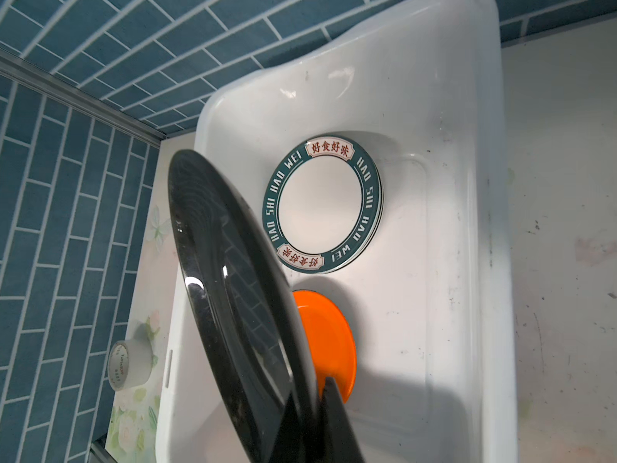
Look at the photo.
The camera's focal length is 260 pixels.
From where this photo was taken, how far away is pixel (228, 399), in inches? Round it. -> about 6 inches
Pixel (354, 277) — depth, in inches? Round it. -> about 14 inches
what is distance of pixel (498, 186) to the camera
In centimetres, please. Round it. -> about 16 centimetres
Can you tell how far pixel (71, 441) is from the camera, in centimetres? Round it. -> about 58 centimetres
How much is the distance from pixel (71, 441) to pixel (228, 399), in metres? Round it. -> about 0.75 metres
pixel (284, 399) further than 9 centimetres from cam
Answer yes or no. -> yes
